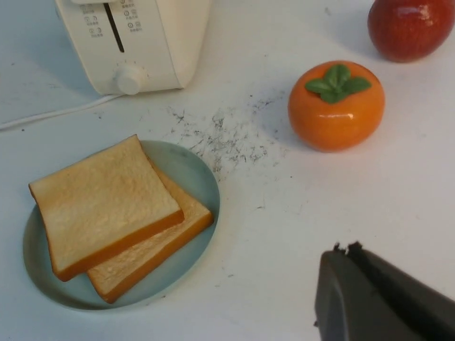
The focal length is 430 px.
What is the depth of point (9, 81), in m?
0.62
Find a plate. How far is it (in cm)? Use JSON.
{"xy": [72, 292], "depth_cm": 36.3}
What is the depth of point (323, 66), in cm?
40.0
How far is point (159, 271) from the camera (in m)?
0.36
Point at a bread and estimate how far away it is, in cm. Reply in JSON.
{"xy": [106, 202], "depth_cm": 37.6}
